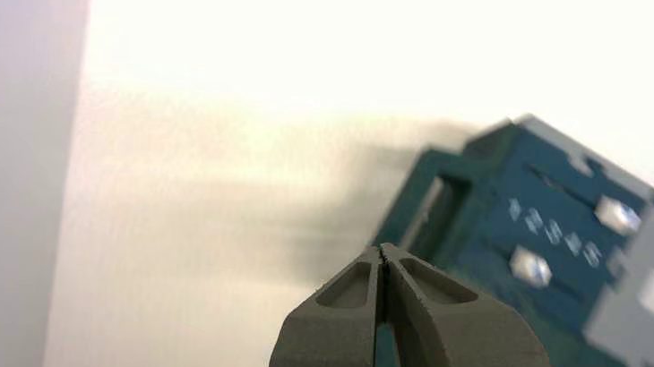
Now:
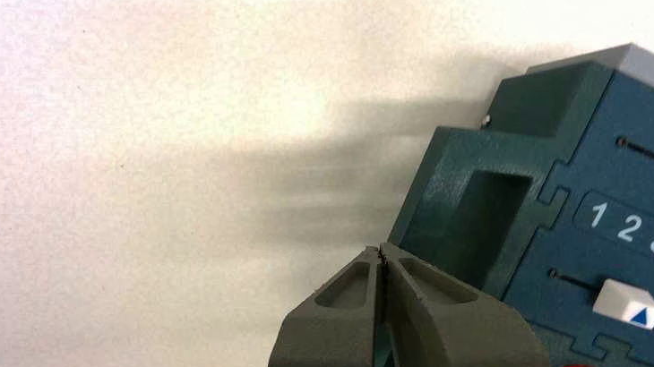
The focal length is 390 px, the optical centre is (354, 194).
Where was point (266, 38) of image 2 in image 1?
[334, 104]
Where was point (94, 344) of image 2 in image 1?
[161, 301]
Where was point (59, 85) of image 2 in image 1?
[195, 112]
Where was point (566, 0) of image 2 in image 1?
[527, 110]
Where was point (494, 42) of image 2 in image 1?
[480, 128]
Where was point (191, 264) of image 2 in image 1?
[250, 249]
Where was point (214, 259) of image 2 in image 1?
[268, 247]
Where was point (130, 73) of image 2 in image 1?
[243, 112]
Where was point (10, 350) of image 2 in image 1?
[97, 296]
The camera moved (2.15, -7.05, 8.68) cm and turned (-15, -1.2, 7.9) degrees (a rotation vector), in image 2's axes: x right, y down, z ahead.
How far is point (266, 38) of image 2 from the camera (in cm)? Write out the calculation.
Match in image 1: (334, 104)
Lens distortion: small
With the camera's turn undone = (334, 104) rotated by (15, 1.2, -7.9) degrees = (320, -9)
Shift in x = 320 - 266 = 54 px
Pixels from centre = 320 - 354 = -34 px
Depth = (focal length * move right - pixels from centre * move ahead) / shift = (390 * 2.15 - (-34) * 8.68) / 54 = (838.5 - (-295.12)) / 54 = 1133.62 / 54 = 21.0 cm
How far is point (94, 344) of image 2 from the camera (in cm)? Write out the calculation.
Match in image 1: (161, 301)
Lens distortion: small
With the camera's turn undone = (161, 301) rotated by (15, 1.2, -7.9) degrees = (188, 219)
Shift in y = 219 - 344 = -125 px
Pixels from centre = 219 - 194 = 25 px
Depth = (focal length * move down - pixels from centre * move ahead) / shift = (390 * (-7.05) - 25 * 8.68) / (-125) = (-2749.5 - 217) / (-125) = -2966.5 / (-125) = 23.7 cm
